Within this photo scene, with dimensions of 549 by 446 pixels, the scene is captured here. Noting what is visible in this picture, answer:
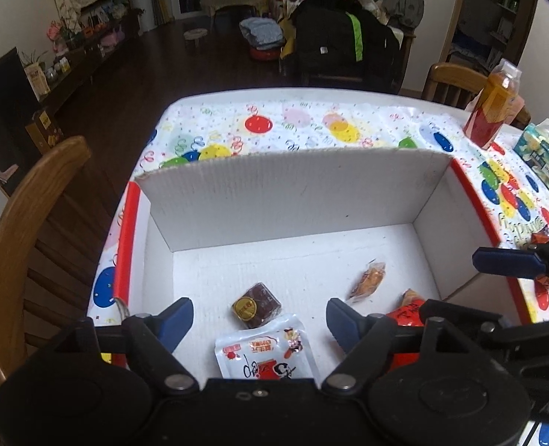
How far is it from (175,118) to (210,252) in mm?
256

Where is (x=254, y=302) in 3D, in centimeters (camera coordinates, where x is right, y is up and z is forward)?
(-1.6, -6.2, 21.1)

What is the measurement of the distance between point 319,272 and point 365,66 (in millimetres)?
1818

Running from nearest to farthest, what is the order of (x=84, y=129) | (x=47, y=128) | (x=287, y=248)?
(x=287, y=248) < (x=47, y=128) < (x=84, y=129)

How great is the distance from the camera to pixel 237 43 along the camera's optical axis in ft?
7.863

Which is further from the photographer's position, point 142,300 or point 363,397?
point 142,300

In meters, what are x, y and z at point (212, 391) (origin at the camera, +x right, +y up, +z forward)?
(-0.014, -0.039, 0.054)

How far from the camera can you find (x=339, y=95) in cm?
44.8

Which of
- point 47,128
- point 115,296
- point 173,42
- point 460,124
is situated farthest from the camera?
point 173,42

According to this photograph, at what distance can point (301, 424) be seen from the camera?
4.4 cm

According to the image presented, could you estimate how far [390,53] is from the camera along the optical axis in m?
1.429

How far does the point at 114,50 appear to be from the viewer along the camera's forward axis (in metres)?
2.377

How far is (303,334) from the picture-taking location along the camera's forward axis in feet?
0.626

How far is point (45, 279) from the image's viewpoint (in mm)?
323

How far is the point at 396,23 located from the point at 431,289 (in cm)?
200.2

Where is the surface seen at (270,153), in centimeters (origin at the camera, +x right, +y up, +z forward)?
(-0.3, 5.0, 19.4)

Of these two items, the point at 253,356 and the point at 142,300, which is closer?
the point at 142,300

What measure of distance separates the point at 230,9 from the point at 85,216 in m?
3.132

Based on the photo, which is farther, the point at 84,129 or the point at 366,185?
the point at 84,129

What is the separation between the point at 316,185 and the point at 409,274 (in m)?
0.137

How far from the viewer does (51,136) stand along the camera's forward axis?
1.424m

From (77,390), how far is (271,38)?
2.481 metres

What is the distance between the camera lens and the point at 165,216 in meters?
0.219
